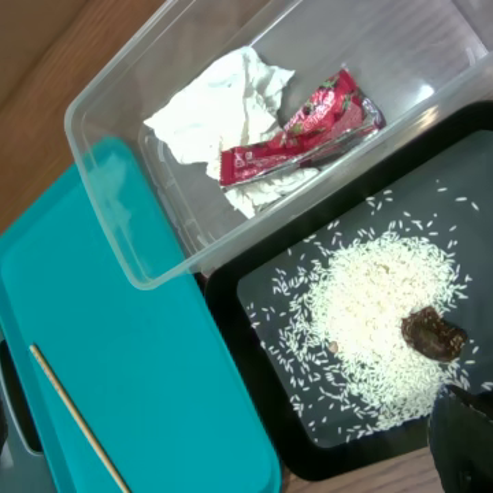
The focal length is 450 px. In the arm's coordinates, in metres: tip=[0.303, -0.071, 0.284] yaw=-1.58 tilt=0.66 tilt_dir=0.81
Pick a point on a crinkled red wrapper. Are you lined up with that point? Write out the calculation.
Crinkled red wrapper: pixel (338, 114)
Going straight down, the gripper lands at: (400, 291)
Gap right in the picture ~ -0.043 m
Gap up in the picture ~ 0.140 m
Picture right, in the arm's axes = (cos(yaw), sin(yaw)) = (cos(-1.58), sin(-1.58)) = (-0.009, -1.000)
Picture up, in the arm's axes = (-sin(yaw), cos(yaw)) = (1.000, -0.009)
Move = gap right * picture right + gap up * picture up = -0.043 * (-0.009, -1.000) + 0.140 * (1.000, -0.009) = (0.140, 0.042) m
New position = tip + move = (0.303, -0.071) + (0.140, 0.042) = (0.443, -0.029) m
Length of the move = sqrt(0.140**2 + 0.042**2) = 0.146 m
Lined up (within 0.02 m)? 0.146 >= 0.02, so no
